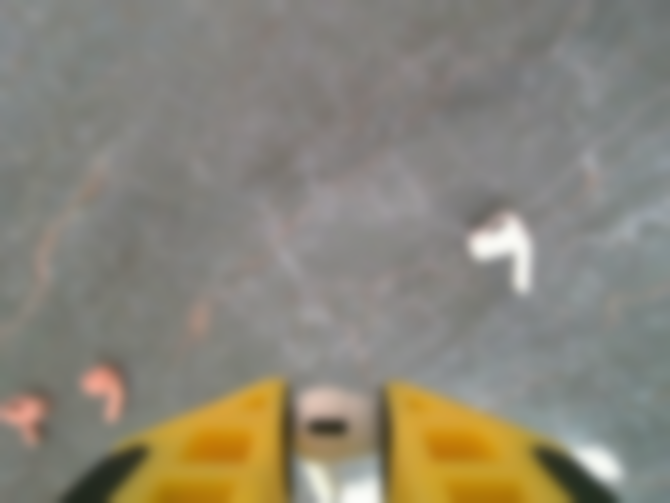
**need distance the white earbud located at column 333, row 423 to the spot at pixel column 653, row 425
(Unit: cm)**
15.2 cm

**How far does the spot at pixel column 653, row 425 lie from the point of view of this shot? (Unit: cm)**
Somewhere near 16.1 cm.

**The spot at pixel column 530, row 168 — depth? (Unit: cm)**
Maybe 16.6 cm.

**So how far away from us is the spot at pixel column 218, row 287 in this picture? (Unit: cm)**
Approximately 21.3 cm.

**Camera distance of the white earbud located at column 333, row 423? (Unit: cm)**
Estimated at 8.4 cm.

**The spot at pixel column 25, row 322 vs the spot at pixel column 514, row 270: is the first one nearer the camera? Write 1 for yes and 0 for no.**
0

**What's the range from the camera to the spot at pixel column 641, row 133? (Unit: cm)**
The spot at pixel column 641, row 133 sits about 15.5 cm away.

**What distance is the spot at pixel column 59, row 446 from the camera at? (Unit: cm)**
25.6 cm, roughly.

